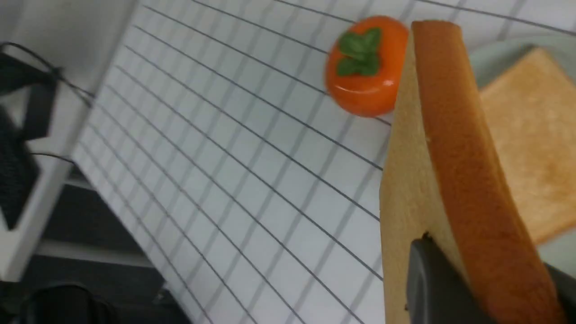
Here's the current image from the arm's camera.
<question>How far off is the spot at pixel x=7, y=101 from whoever took this picture? A rough figure will do. Reply in plain English.</question>
<answer>Depth: 123 centimetres.</answer>
<question>How far off is the spot at pixel x=8, y=104 from whoever took this picture? A rough figure will do. Reply in plain English.</question>
<answer>Depth: 121 centimetres.</answer>
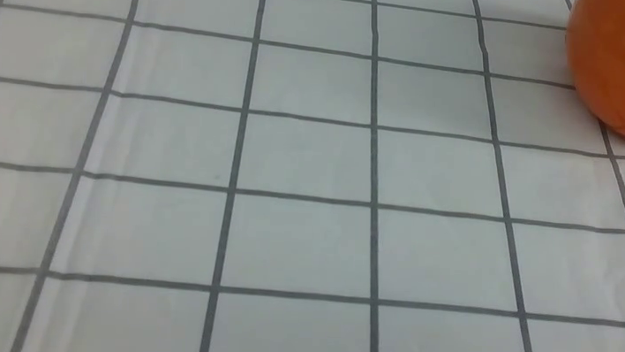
<question>How far off is the spot at pixel x=435, y=278 from whoever took this picture? A rough figure will do. Reply in plain English.</question>
<answer>Depth: 24 centimetres.</answer>
<question>How far off is the spot at pixel x=313, y=8 from whoever took this picture? A rough figure will do. Reply in plain English.</question>
<answer>Depth: 33 centimetres.</answer>
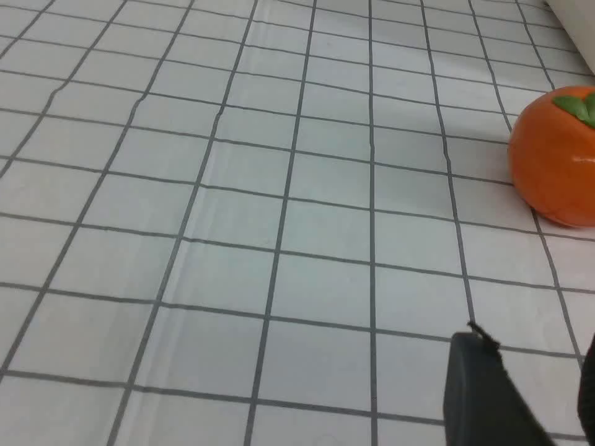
<question>How far off is the spot at pixel x=28, y=324 from whoever took this picture? A rough figure will do. Reply in plain English.</question>
<answer>Depth: 22 centimetres.</answer>
<question>How far off is the spot at pixel x=594, y=407 from whoever took this picture? A rough figure will do. Reply in plain English.</question>
<answer>Depth: 11 centimetres.</answer>
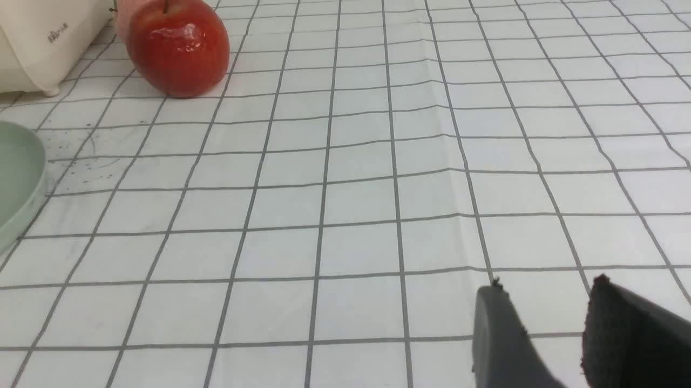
<question>How far off is the spot at pixel x=2, y=304 from whoever took this picture? A rough figure will do. Reply in plain English.</question>
<answer>Depth: 27 centimetres.</answer>
<question>How far off is the spot at pixel x=665, y=76 from whoever took this picture? A rough figure will do. Reply in plain English.</question>
<answer>Depth: 37 centimetres.</answer>
